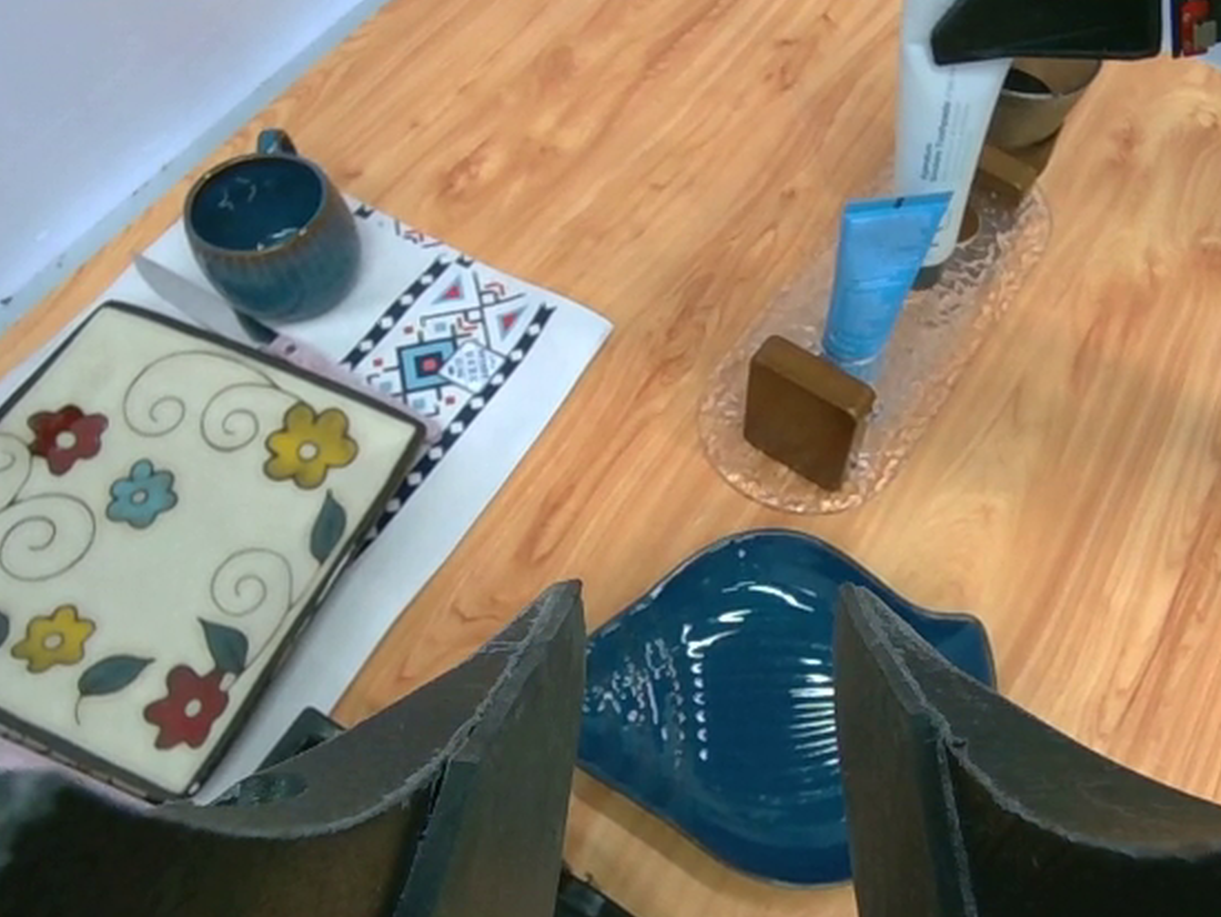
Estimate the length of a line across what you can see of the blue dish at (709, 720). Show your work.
Real size: about 14.7 cm
Opposite edges: (679, 830), (857, 563)
Size in pixels = sqrt((857 - 679)^2 + (830 - 563)^2) = 321 px
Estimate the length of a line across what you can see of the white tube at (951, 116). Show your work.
Real size: about 3.6 cm
Opposite edges: (897, 115), (988, 118)
Size in pixels = sqrt((988 - 897)^2 + (118 - 115)^2) = 91 px
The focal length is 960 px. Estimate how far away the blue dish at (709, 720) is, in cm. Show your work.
Depth = focal length * real size / size in pixels = 960 * 14.7 / 321 = 44.0 cm
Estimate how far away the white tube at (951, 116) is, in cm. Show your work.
Depth = focal length * real size / size in pixels = 960 * 3.6 / 91 = 38.0 cm
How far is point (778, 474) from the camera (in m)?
0.51
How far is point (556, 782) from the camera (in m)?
0.12
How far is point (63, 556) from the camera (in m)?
0.47
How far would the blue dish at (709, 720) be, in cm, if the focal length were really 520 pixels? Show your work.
Depth = focal length * real size / size in pixels = 520 * 14.7 / 321 = 23.8 cm
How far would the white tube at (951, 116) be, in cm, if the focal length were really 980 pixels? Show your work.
Depth = focal length * real size / size in pixels = 980 * 3.6 / 91 = 38.8 cm
